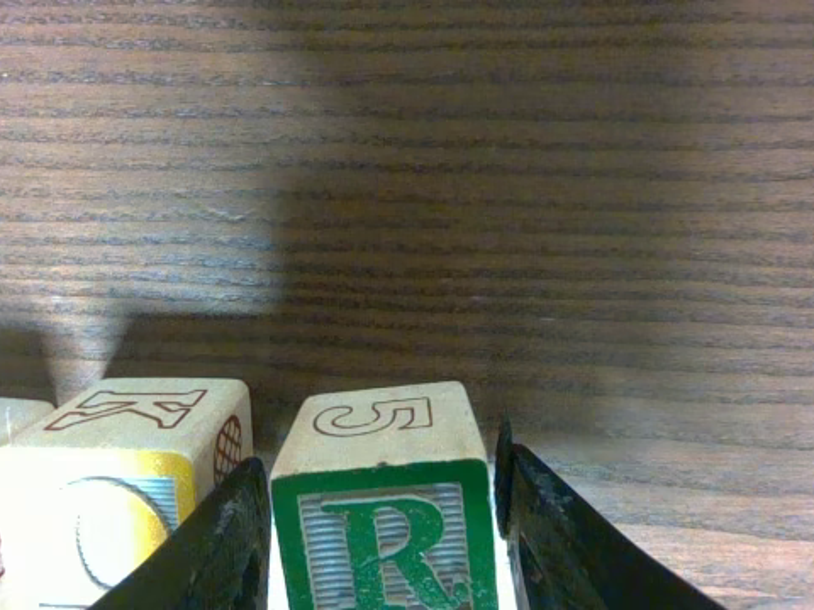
Input: How should the gripper move laterally to line up with the yellow-faced cube @ (x=104, y=475): to the right or to the left?
(A) left (B) right
Output: A
Input: Which vertical direction in the image leads the gripper toward the yellow-faced cube @ (x=104, y=475)?
(A) down (B) up
Output: B
Input: Down or up — which way should the gripper shift in the frame to retreat from the block @ (x=380, y=468)?
(A) down (B) up
Output: A
Input: For a robot that picked up the block @ (x=380, y=468), which way would it carry it to reach the yellow-faced cube @ (x=104, y=475), left or right in the frame?
(A) left (B) right
Output: A
